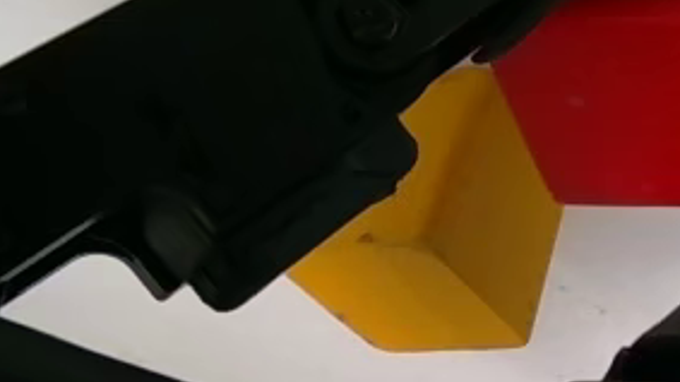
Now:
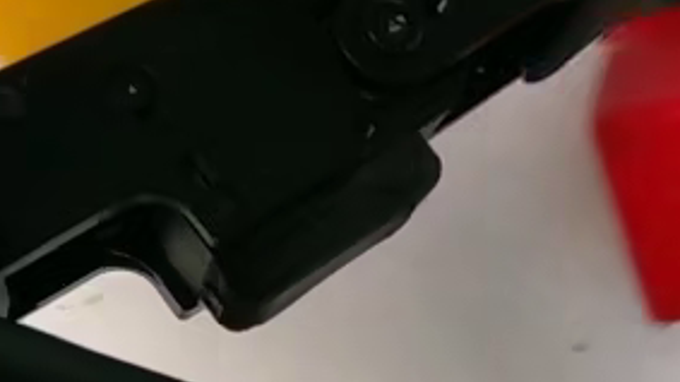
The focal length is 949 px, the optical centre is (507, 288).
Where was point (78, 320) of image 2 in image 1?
[303, 300]
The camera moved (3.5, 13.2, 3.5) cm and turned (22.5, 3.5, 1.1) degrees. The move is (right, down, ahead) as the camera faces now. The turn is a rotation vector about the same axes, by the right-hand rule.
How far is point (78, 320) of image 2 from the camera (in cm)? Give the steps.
Match in image 1: (303, 300)
Lens distortion: small
Corrected for the turn = (303, 300) rotated by (-22.5, -3.5, -1.1) degrees = (224, 704)
Parallax in y = 704 − 320 = 384 px
Pixels from centre = 704 − 288 = 416 px
Depth = (focal length × move down − pixels from centre × move ahead) / parallax = (949 × 13.2 − 416 × 3.5) / 384 = (12526.8 − 1456) / 384 = 11070.8 / 384 = 28.8 cm
